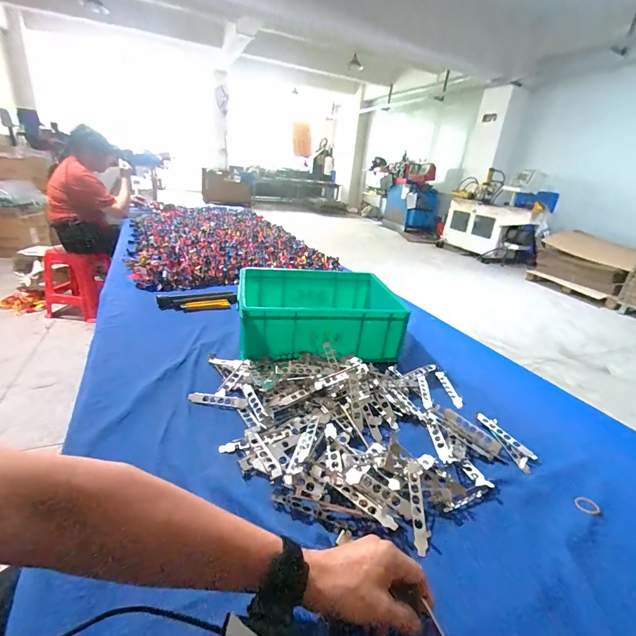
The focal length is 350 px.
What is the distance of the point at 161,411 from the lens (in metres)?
0.64

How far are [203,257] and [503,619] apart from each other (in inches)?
58.45

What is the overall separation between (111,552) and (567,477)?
668mm

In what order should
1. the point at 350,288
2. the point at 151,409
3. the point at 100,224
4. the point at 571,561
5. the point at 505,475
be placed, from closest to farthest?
the point at 571,561
the point at 505,475
the point at 151,409
the point at 350,288
the point at 100,224

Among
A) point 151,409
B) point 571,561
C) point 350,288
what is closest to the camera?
point 571,561

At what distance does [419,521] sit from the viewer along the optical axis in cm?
47.0

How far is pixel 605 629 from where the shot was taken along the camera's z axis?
1.284 ft

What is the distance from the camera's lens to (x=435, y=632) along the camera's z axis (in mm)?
350

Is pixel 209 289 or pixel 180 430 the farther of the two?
pixel 209 289

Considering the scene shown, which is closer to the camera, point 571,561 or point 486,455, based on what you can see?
point 571,561

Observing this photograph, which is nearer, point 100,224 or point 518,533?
point 518,533

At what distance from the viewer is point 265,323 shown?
0.79m

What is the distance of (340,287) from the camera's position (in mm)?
1113

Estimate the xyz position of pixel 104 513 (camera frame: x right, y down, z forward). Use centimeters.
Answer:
(-17.1, 15.7, 27.7)

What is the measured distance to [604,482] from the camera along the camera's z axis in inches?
22.95

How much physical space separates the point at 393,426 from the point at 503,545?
0.24 metres

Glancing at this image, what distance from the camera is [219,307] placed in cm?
110.7

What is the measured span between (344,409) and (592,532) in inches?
15.98

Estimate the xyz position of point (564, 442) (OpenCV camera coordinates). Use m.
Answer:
(0.465, 0.236, 0.654)

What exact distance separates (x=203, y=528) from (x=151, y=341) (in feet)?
2.20

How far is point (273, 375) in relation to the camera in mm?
711

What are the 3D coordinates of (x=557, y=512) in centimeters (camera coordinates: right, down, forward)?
(36.4, 29.5, 52.6)

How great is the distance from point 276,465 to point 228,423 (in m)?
0.14
